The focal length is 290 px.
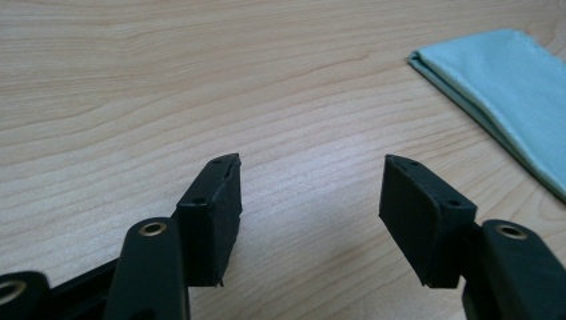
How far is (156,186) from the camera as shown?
0.374ft

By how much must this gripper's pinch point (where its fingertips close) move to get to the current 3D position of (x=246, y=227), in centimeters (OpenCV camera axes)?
(-2.4, 1.8, -0.3)

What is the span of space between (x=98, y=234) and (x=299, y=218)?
2.87 inches

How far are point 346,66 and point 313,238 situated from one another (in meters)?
0.116

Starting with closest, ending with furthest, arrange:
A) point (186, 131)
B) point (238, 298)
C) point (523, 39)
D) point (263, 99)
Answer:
point (238, 298) → point (186, 131) → point (263, 99) → point (523, 39)

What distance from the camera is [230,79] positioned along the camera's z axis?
0.156 metres

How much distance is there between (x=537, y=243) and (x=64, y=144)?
0.510 ft

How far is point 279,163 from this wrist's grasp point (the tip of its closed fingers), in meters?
0.021

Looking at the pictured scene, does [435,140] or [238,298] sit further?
[435,140]

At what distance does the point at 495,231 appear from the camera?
64 millimetres

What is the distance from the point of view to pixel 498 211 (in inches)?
5.36

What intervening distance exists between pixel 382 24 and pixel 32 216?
0.236 m

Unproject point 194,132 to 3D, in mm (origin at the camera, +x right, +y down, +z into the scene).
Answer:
(-40, -13, 132)

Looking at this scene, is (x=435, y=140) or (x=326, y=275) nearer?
(x=326, y=275)

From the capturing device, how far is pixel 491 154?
158 mm

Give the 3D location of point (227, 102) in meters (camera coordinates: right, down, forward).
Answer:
(-0.028, -0.029, 0.146)

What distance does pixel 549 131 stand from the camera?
17.3 cm

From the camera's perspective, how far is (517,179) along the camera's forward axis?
15.0 centimetres

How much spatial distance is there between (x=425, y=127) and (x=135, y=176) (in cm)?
14.7

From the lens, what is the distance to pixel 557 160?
15.9 cm

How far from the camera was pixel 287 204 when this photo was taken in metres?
0.119

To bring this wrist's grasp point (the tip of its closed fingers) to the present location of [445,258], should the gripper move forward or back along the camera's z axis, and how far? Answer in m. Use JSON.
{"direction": "back", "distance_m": 0.043}

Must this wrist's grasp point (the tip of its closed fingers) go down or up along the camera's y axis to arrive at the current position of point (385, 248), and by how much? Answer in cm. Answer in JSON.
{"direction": "down", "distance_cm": 2.8}

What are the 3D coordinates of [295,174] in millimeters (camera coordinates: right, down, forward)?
(5, 6, 128)

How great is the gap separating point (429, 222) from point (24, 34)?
0.667 ft

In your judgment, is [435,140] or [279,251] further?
[435,140]

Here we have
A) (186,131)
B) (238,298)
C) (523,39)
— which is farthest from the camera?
(523,39)
